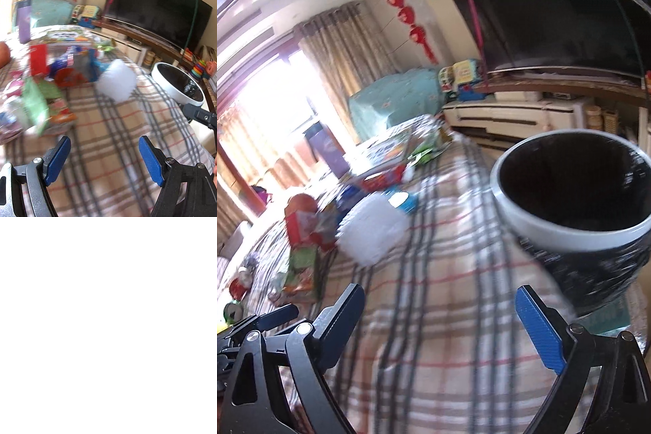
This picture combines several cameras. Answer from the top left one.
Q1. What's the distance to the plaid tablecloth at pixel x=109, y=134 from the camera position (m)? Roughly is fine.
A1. 0.17 m

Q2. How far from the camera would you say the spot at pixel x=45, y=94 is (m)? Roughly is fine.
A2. 0.14 m

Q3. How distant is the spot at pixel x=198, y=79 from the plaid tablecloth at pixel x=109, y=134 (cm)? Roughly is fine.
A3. 120 cm

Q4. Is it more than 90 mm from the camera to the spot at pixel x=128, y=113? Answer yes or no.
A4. yes

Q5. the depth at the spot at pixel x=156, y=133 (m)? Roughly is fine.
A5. 0.19 m

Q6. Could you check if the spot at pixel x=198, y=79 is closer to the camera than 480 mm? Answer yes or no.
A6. no

